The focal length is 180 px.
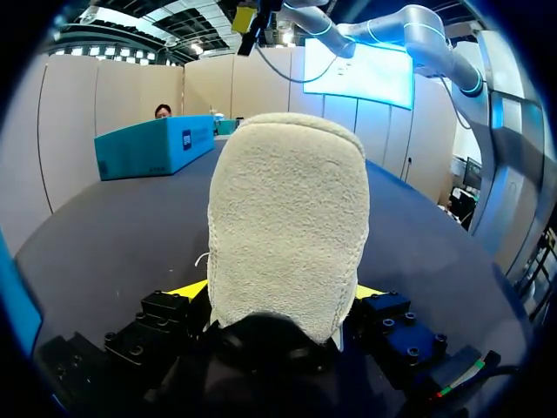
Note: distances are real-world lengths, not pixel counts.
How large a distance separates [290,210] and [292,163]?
0.054ft

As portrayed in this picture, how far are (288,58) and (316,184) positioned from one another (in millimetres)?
2395

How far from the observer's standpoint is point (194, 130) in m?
0.48

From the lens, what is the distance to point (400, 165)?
192.6 cm

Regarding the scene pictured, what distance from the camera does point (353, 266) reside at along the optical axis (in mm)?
67

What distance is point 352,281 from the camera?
0.07 meters

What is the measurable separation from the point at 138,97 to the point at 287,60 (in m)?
1.94

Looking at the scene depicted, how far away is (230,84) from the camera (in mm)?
1964

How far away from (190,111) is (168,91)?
1.605 feet

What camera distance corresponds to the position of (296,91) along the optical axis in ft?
6.08

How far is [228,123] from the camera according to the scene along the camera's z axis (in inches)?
65.42

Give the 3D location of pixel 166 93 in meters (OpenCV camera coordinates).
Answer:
(-1.578, -1.715, 1.867)

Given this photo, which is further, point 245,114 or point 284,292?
point 245,114

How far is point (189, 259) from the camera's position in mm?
162

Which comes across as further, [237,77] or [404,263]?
[237,77]

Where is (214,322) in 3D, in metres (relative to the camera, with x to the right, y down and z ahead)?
(-0.031, 0.054, 0.076)

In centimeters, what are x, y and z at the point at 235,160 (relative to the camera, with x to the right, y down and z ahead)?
(-1.5, -1.9, 6.4)

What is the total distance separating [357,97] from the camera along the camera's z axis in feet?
4.35

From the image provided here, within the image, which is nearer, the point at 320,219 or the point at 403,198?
the point at 320,219

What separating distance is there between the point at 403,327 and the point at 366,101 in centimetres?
229.5

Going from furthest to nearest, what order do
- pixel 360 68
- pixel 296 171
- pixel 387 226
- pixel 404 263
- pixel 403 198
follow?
pixel 360 68, pixel 403 198, pixel 387 226, pixel 404 263, pixel 296 171

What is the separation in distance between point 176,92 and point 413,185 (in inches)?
144.13

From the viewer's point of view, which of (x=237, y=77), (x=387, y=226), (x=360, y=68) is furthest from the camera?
(x=237, y=77)
